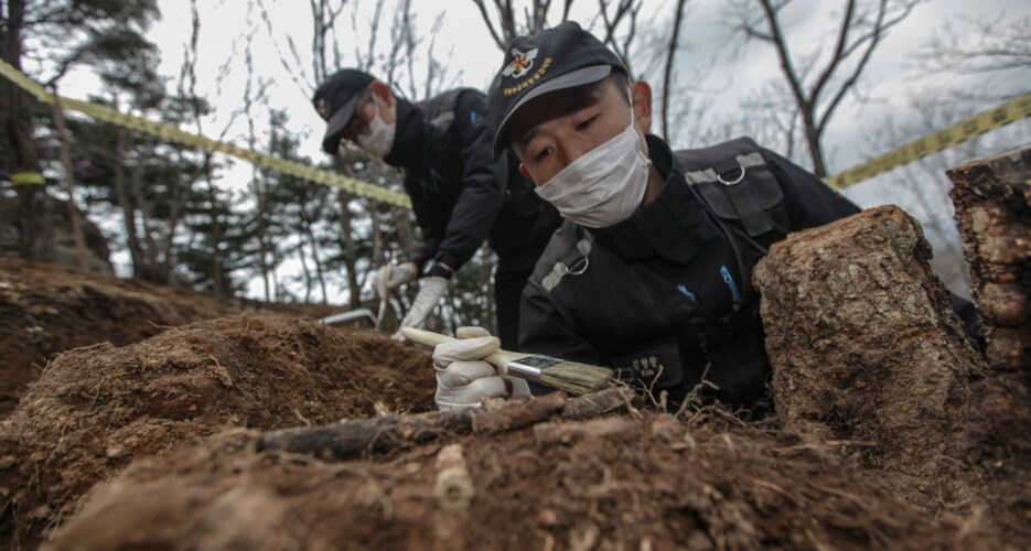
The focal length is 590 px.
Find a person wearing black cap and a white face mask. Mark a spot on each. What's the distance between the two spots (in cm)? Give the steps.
Person wearing black cap: at (636, 230), depth ≈ 87.4 cm
White face mask: at (601, 182), depth ≈ 85.1 cm
Offset in the image plane ≈ 8.8 cm
Depth offset = 87.4 - 85.1 = 2.3 cm
Distance = sqrt(offset in the image plane^2 + depth offset^2) = sqrt(8.8^2 + 2.3^2) = 9.1 cm
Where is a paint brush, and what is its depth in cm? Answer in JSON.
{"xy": [532, 365], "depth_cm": 72.1}
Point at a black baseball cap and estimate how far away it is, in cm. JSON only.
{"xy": [545, 71], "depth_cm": 85.0}
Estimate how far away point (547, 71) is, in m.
0.849
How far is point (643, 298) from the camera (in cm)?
88.6
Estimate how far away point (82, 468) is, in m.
0.581
